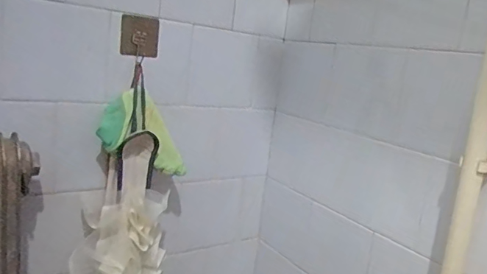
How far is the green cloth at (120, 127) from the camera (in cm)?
69.9
